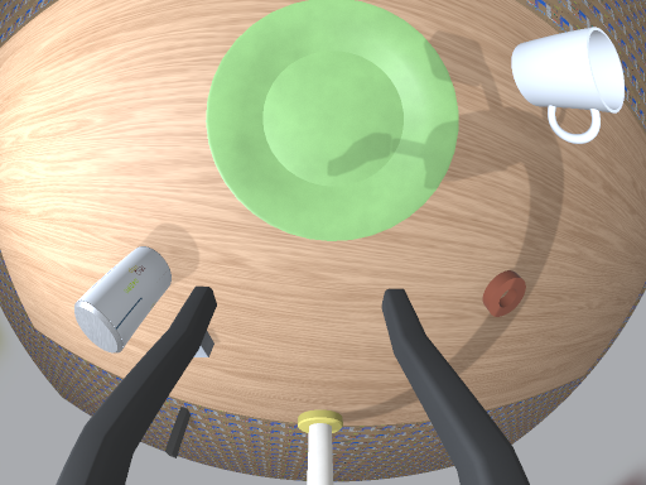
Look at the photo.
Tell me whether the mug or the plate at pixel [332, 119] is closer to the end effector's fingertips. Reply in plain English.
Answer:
Of the mug and the plate, the manipulator's fingertips sit nearer to the plate.
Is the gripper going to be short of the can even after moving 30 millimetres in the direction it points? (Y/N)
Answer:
Y
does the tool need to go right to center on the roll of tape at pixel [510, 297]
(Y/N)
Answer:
Y
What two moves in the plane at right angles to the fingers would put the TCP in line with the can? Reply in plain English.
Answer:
The alignment correction needed for the can in the tool frame is 178 millimetres to the left and 61 millimetres down.
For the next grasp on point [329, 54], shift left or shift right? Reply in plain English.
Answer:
In the photo, point [329, 54] is found to the right of the gripper.
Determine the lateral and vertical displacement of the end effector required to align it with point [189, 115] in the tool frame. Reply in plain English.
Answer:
Centering the claw on point [189, 115] means moving it 115 millimetres to the left and 84 millimetres up.
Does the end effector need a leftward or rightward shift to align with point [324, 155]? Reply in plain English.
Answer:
Horizontally, point [324, 155] is offset from the gripper to the right.
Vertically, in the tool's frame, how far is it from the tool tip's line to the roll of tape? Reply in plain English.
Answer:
To line the gripper up with the roll of tape in its own frame, it must move 132 millimetres down.
